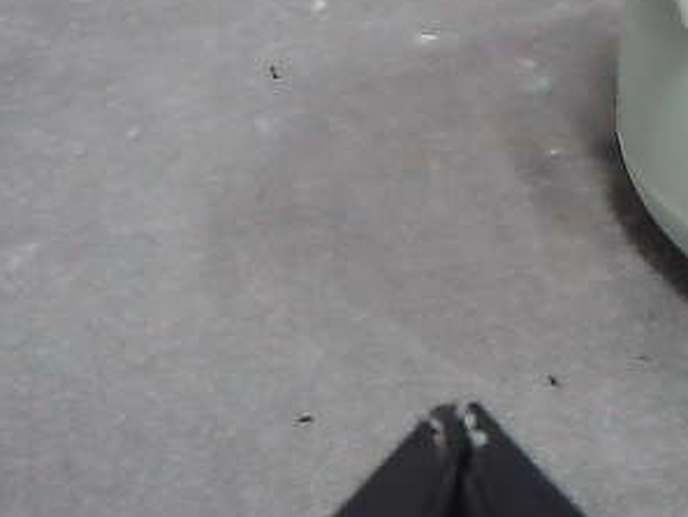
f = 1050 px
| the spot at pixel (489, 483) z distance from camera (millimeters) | 106 |
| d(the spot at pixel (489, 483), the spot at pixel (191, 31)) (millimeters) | 505 |
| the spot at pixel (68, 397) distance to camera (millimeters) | 337 |
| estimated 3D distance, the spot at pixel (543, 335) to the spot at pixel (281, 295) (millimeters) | 93 |
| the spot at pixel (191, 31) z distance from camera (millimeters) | 580 |
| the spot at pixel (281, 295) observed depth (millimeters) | 366 |
